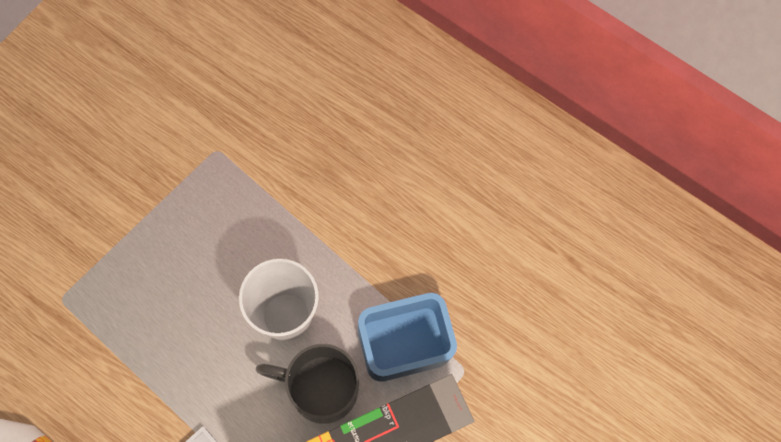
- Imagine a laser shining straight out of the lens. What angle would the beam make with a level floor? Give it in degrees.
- About 73°
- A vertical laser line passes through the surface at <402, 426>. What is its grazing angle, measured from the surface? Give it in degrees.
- About 90°
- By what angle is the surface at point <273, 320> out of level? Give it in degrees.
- About 0°
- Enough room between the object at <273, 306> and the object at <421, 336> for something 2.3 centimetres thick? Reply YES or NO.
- YES
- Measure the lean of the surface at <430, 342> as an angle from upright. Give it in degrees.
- About 90°
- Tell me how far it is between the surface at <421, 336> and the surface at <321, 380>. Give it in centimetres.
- About 12.4 centimetres
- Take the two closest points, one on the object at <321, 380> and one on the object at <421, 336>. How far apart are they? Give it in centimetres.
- About 1.4 centimetres
